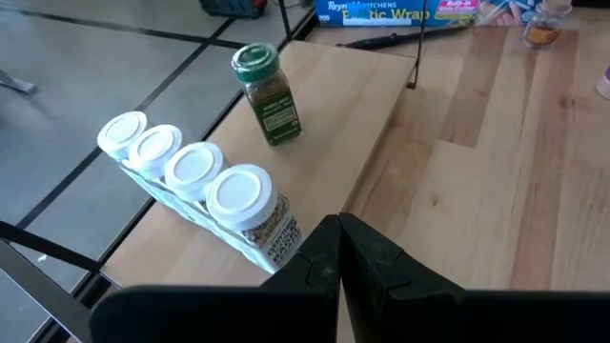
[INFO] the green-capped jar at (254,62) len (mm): 112
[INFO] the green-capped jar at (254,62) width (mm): 42
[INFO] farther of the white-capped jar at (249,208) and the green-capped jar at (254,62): green-capped jar
